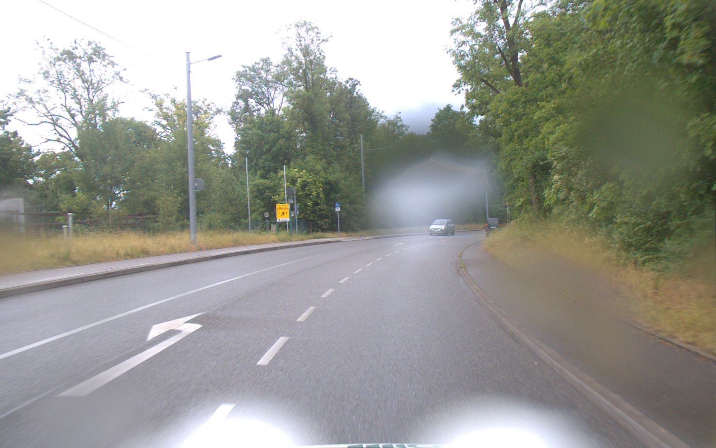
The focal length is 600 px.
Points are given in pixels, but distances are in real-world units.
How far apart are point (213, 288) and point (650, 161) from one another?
912cm

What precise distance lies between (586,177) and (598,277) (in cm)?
329

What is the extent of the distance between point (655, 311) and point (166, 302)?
8.11 metres

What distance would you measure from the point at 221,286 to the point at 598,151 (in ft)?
29.8

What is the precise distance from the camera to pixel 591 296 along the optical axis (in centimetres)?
984

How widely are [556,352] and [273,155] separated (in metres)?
61.5

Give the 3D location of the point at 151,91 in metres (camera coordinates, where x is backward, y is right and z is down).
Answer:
(-75.69, -26.62, -15.40)

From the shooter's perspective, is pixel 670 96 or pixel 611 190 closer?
pixel 670 96

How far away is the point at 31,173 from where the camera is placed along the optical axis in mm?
43829

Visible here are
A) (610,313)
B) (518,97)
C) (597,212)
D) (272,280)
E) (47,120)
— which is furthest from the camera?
(47,120)

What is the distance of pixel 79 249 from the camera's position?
21.1 meters

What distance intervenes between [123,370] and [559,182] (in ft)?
37.3

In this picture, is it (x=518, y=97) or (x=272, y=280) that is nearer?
(x=272, y=280)

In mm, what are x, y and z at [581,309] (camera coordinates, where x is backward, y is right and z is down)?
(-9246, 3338, 1308)

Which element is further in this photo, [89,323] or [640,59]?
[640,59]

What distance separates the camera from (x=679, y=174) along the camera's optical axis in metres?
9.47

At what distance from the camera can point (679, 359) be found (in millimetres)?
5953

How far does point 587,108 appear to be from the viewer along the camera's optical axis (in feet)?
47.9

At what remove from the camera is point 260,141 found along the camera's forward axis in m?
66.7

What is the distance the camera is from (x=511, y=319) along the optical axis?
8.95 m

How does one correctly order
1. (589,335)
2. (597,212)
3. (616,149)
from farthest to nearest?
(597,212), (616,149), (589,335)

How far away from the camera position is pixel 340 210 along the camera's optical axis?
171 feet

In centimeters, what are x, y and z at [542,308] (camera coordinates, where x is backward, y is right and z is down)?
(-978, 290, 136)
